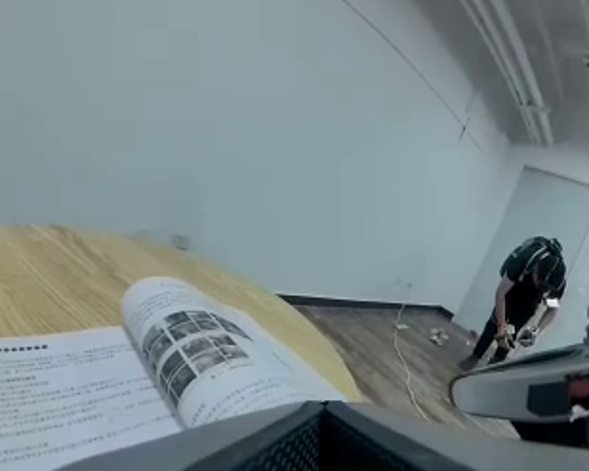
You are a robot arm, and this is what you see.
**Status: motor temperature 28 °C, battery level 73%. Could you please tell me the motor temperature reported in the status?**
It is 28 °C.

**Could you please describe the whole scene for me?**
An open book with text and a grid of pictures lies on a round, light wooden table beside a plain pale wall. In the background, a person in dark clothing is bending forward and holding something, with a white cable running along the wood-look floor. The view is tilted, and dark gripper parts show along the bottom edge.

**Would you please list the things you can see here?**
There is an open book, a wooden table, a person in dark clothing, a white cable, a pale wall, pipes near the ceiling and part of a gripper.

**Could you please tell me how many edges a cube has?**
A cube has 12 edges.

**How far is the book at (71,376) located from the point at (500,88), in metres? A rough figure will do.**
4.2

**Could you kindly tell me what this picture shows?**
It shows a tilted view of a room with an open book on a wooden table in front and a person bending over in the background.

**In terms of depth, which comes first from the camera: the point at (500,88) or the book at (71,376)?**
book at (71,376)

